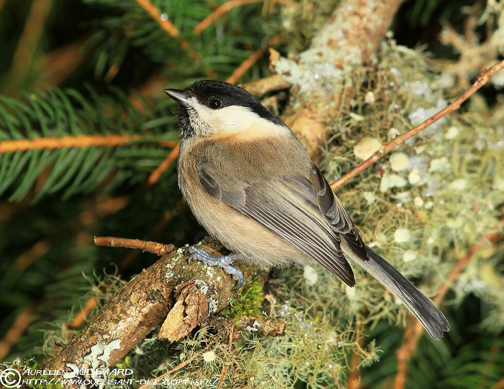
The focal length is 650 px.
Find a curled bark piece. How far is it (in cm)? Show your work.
Location: (184, 314)
Edge pixels: (167, 338), (200, 292)
Apparent size = √((200 − 167)² + (338 − 292)²) = 57 px
Actual size ≈ 1.6 cm
Distance from the camera = focal length × actual size / apparent size = 650 × 1.6 / 57 = 18.2 cm
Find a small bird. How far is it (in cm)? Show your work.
Location: (270, 195)
Edge pixels: (165, 92), (441, 337)
Apparent size = √((441 − 165)² + (337 − 92)²) = 369 px
Actual size ≈ 12.1 cm
Distance from the camera = focal length × actual size / apparent size = 650 × 12.1 / 369 = 21.3 cm
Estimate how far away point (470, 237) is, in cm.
23.2
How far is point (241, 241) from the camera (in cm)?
20.8
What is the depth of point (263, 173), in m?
0.217
